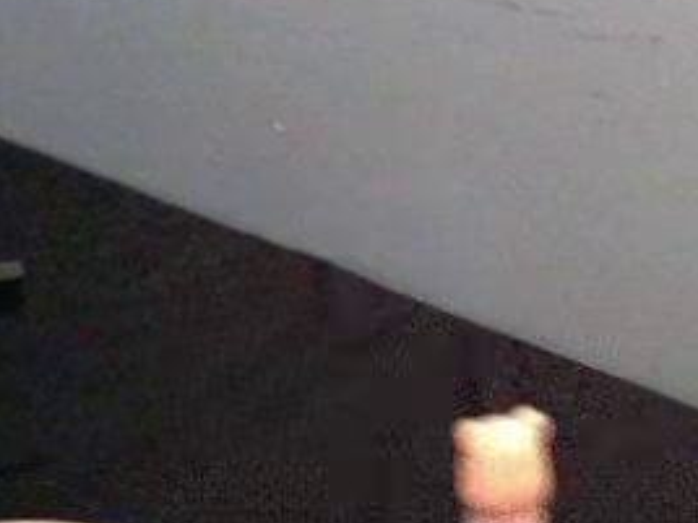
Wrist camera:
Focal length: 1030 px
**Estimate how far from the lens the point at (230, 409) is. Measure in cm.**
49.3 cm.

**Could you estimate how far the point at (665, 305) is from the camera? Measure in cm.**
Approximately 49.4 cm.

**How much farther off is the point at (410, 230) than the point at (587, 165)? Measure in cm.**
Something like 8.8 cm.

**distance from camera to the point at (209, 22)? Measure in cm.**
Roughly 63.0 cm.

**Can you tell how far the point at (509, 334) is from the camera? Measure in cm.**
Looks like 56.5 cm.

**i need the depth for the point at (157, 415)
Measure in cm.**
Maybe 49.2 cm.

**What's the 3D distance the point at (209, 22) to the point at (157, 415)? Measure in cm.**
Straight line: 25.6 cm.

